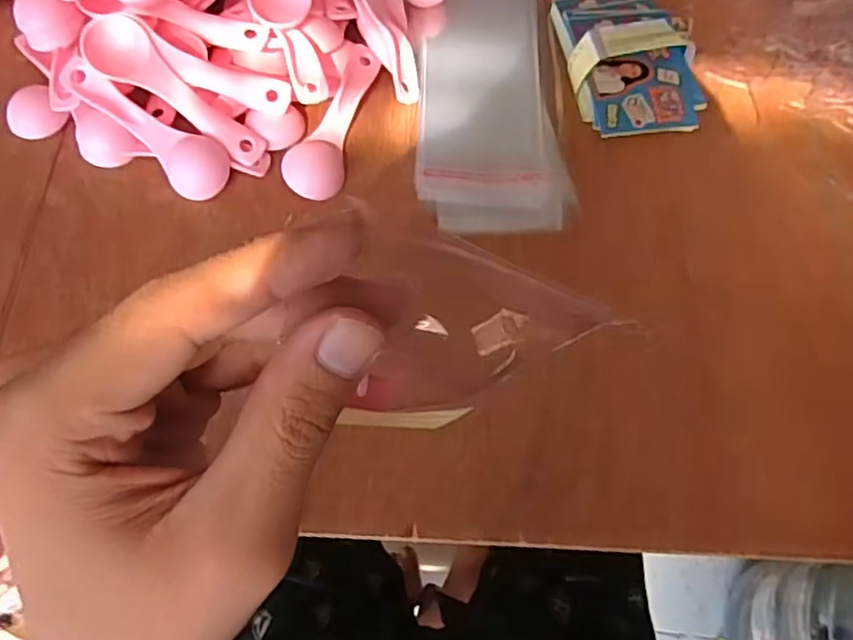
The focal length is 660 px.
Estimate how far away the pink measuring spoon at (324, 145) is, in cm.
38.8
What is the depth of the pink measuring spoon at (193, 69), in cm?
36.8
